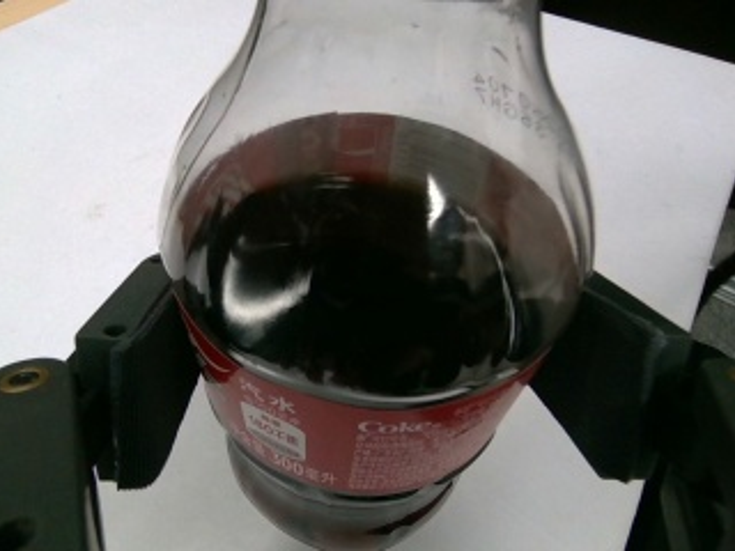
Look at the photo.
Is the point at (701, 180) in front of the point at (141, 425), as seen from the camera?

no

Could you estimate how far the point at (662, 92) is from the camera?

0.385 metres

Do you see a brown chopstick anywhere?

no

